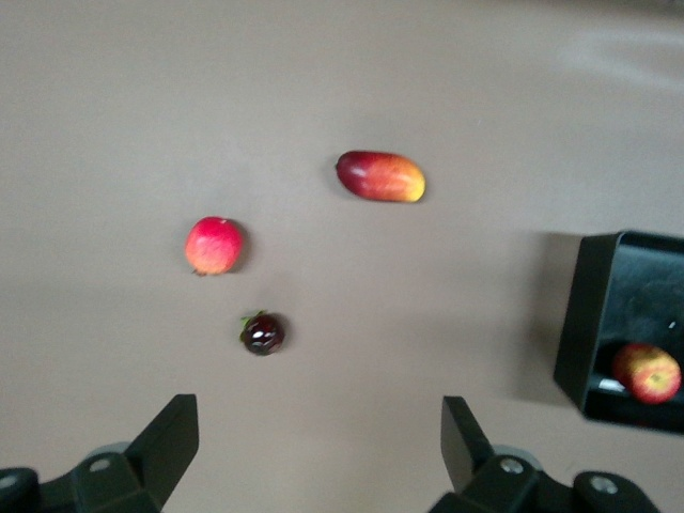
Tell me the distance from the viewpoint to the spot at 174,367. (in centimetres)
Answer: about 64.1 centimeters
How much distance separates the camera from the spot at 356,436, in centimetres?
Answer: about 63.5 centimeters
Say which is more distant from the camera: the spot at 14,347 or the spot at 131,451.
Answer: the spot at 14,347
I want to know how far the spot at 70,455 is from the camera. (in centimetres)
Answer: about 66.4 centimeters
How far are the spot at 174,367 and the spot at 14,347 from each other, in centimetres?
Answer: about 26.2 centimeters
Determine the distance from the spot at 131,451 to the spot at 403,461. (in centimetres)
Answer: about 59.7 centimeters
How far from the spot at 70,455 is the spot at 356,436, in centimetres?
Answer: about 46.6 centimeters
How far away from the viewer does the spot at 403,461 sit, in centimetres?
Answer: about 63.5 centimeters
